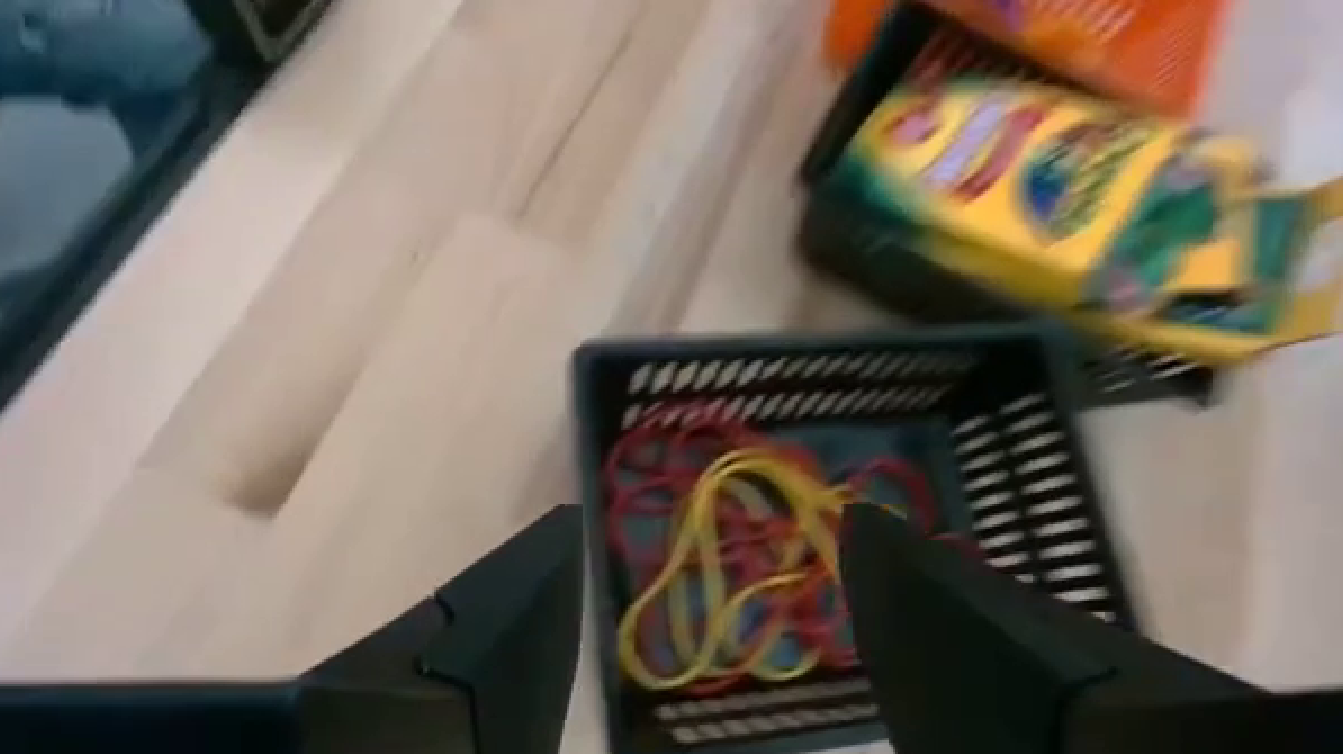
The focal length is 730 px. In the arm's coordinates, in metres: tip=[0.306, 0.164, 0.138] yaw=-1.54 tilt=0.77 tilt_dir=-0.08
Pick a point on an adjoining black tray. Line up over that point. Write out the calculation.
Adjoining black tray: at (930, 48)
Where the gripper would land: (632, 630)
Error right in the image ~ 0.111 m
Error up in the image ~ 0.215 m
Image right, in the arm's axes = (cos(yaw), sin(yaw)) = (cos(-1.54), sin(-1.54)) = (0.031, -1.000)
Image up, in the arm's axes = (-sin(yaw), cos(yaw)) = (1.000, 0.031)
Move = error right * image right + error up * image up = 0.111 * (0.031, -1.000) + 0.215 * (1.000, 0.031) = (0.218, -0.104) m
Target = tip + move = (0.306, 0.164) + (0.218, -0.104) = (0.524, 0.060) m
Length of the move = sqrt(0.218**2 + (-0.104)**2) = 0.242 m
Lined up before moving (within 0.02 m)? 0.242 >= 0.02, so no
